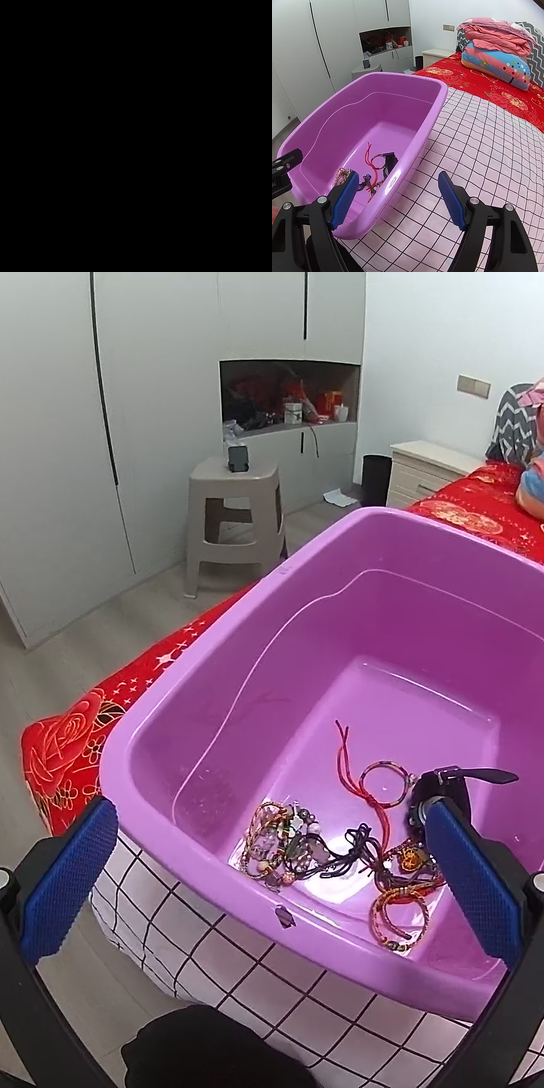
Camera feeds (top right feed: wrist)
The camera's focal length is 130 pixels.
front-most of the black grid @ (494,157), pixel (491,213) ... Pixel (491,213)
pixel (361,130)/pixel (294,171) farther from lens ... Pixel (361,130)
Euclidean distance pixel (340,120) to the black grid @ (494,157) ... 47.7 centimetres
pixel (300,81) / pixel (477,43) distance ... 162.7 centimetres
